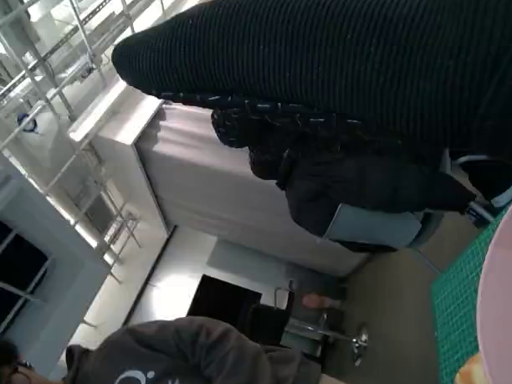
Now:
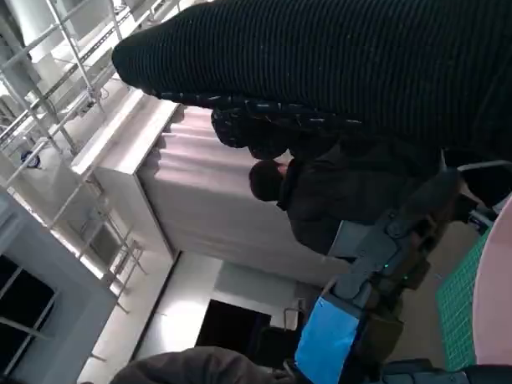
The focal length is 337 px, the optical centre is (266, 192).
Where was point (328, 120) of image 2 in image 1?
on the gripper
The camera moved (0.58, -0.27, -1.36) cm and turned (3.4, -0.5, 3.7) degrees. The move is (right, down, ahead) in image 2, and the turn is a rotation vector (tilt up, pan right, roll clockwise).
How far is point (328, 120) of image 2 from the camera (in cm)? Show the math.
Same point in image 1: it moves with the camera, so can't triangulate
Depth ≈ 6.8 cm
